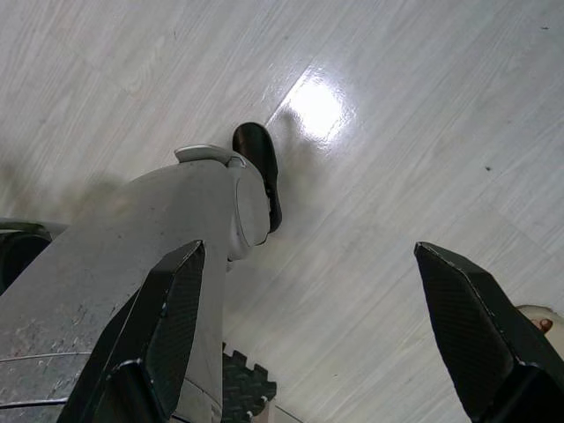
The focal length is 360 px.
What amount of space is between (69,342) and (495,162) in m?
0.67

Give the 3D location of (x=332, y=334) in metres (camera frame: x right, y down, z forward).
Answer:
(0.098, 0.248, 0.694)

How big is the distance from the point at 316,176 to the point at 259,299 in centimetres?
25.8

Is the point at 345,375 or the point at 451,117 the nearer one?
the point at 451,117

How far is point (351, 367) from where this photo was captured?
0.71 m

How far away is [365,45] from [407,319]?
499 millimetres

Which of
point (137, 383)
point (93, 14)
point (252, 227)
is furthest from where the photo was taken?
point (93, 14)

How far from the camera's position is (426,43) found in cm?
56.8

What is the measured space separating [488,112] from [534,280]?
32.2 cm

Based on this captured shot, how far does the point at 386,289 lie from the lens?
66.8cm

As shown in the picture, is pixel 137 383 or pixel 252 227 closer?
pixel 137 383

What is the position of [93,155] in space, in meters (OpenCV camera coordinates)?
(-0.336, -0.092, 0.634)

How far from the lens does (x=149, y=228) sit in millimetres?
148

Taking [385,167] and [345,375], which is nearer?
[385,167]

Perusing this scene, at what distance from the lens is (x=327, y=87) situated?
0.59 metres

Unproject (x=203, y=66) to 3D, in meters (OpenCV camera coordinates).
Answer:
(-0.131, -0.233, 0.588)

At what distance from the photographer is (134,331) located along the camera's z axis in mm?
73

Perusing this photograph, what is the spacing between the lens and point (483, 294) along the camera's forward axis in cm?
7.9

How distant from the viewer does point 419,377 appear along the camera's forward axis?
70.4 cm

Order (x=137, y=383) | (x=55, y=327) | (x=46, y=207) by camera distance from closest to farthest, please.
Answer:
(x=137, y=383) → (x=55, y=327) → (x=46, y=207)

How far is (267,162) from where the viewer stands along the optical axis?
59.4cm

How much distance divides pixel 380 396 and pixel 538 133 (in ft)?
1.87

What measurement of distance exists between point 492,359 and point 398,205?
1.919 ft
